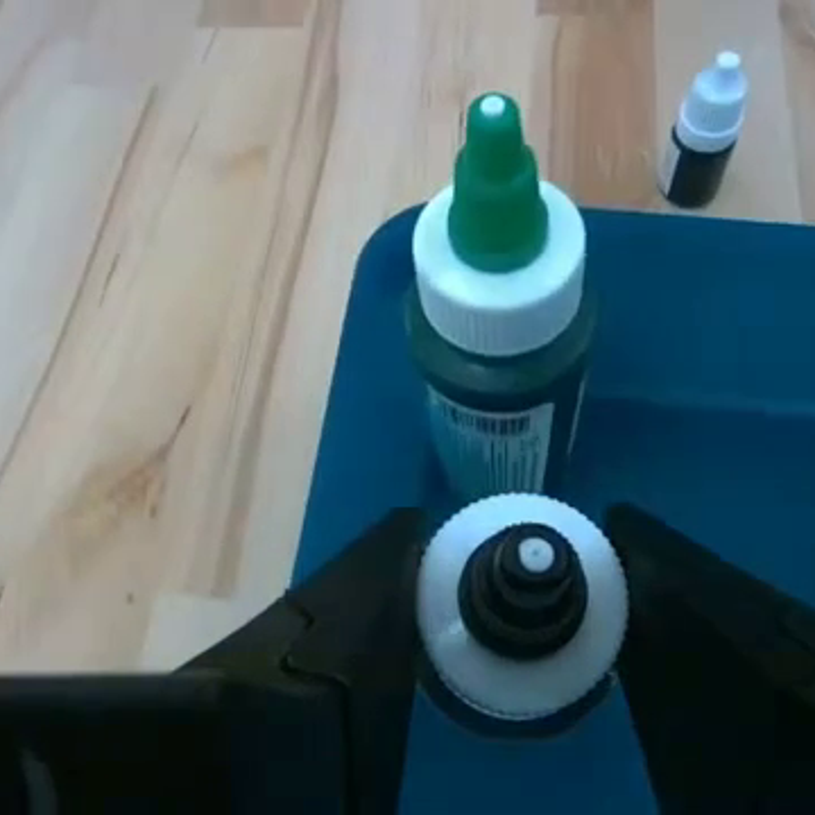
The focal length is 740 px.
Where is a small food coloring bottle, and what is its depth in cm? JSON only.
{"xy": [521, 601], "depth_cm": 8.3}
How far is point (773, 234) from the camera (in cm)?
14.5
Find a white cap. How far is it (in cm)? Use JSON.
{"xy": [453, 612], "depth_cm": 8.7}
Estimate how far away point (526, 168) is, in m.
0.098
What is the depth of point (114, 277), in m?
0.237
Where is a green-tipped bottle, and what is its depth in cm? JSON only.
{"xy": [496, 295], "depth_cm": 10.8}
